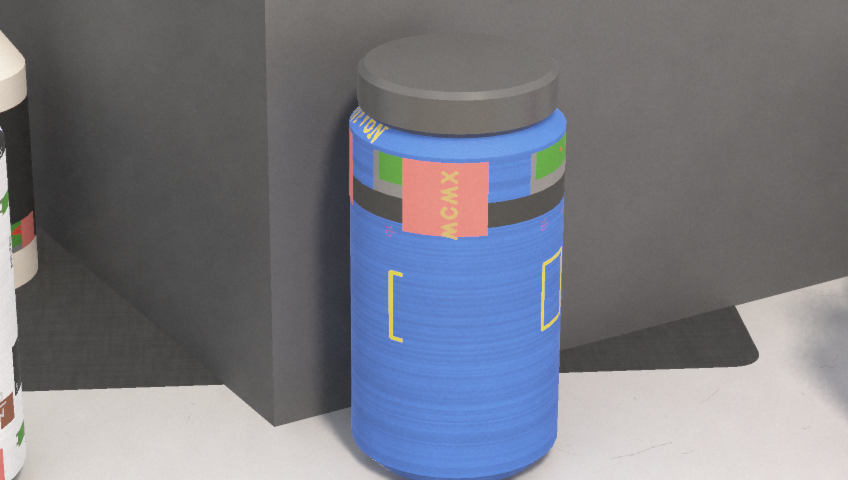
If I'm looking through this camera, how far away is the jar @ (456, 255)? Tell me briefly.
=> The distance between the lens and the jar @ (456, 255) is 73.3 cm.
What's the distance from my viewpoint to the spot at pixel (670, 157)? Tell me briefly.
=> The depth of the spot at pixel (670, 157) is 86.3 cm.
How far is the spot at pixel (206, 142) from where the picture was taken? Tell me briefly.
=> From the viewpoint of this photo, the spot at pixel (206, 142) is 81.2 cm away.
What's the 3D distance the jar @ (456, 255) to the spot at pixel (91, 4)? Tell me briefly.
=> Measured point to point, the jar @ (456, 255) and the spot at pixel (91, 4) are 21.9 cm apart.
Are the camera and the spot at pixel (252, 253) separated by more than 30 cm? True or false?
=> True.
